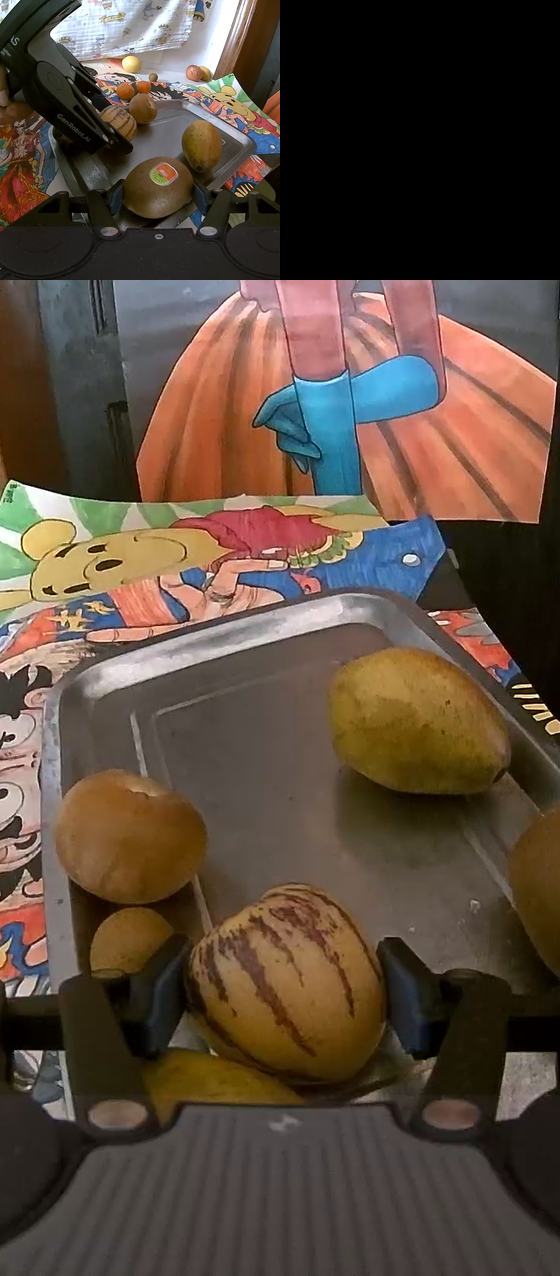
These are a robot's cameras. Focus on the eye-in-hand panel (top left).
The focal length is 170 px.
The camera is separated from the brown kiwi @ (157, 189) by 11.1 cm.
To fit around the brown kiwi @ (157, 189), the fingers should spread 5.1 cm.
